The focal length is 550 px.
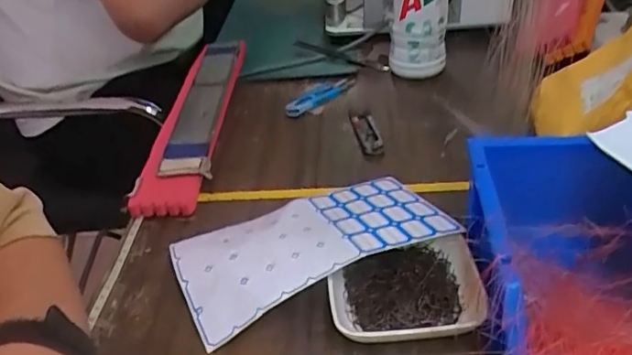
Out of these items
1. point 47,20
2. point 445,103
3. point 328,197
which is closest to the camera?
point 328,197

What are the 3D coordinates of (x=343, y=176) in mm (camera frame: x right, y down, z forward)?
(27, -1, 555)

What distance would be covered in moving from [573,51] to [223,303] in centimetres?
50.2

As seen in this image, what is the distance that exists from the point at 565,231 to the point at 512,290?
0.07 meters

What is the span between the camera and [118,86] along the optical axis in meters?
0.83

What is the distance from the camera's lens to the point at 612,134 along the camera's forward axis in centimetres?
35.7

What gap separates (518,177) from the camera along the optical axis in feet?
1.33

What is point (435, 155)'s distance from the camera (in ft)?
1.77

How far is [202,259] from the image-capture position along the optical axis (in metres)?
0.41

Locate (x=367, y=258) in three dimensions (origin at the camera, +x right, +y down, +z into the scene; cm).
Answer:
(3.6, 5.7, 38.7)

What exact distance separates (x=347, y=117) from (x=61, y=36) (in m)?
0.47

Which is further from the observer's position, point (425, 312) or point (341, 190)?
point (341, 190)

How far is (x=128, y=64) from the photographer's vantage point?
0.82 metres

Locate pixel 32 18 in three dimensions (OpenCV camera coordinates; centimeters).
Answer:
(-39.9, -22.4, 77.8)

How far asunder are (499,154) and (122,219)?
2.289 feet

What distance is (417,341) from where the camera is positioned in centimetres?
34.8

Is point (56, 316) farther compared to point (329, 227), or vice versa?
point (329, 227)

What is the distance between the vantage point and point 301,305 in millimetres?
365

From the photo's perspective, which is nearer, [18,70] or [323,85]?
[323,85]

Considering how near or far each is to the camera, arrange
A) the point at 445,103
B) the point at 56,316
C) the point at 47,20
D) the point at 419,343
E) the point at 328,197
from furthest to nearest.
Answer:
the point at 47,20, the point at 445,103, the point at 328,197, the point at 419,343, the point at 56,316

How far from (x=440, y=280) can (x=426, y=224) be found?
0.04m

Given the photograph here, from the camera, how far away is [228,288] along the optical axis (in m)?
0.38

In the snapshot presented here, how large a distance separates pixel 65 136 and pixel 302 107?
461mm
